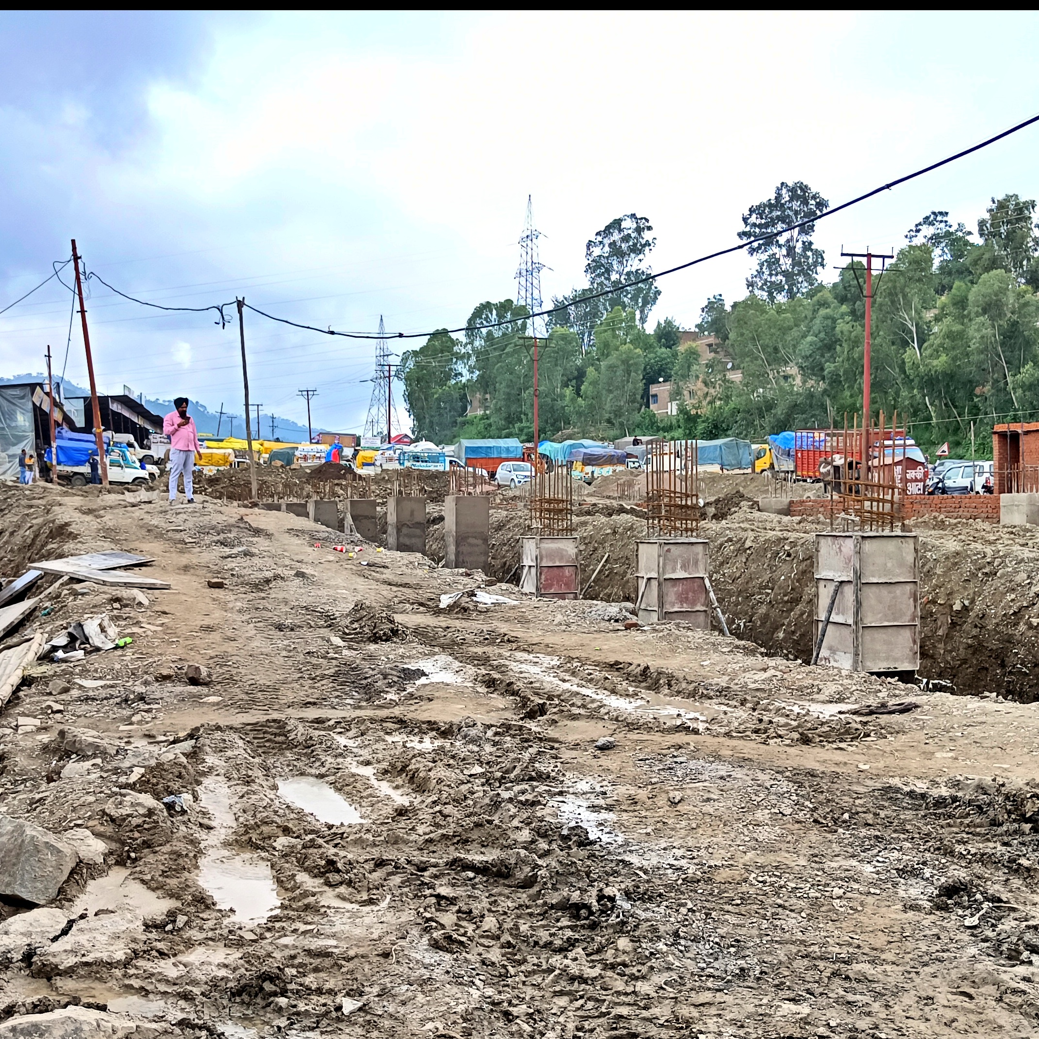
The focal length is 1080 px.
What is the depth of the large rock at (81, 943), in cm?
349.4
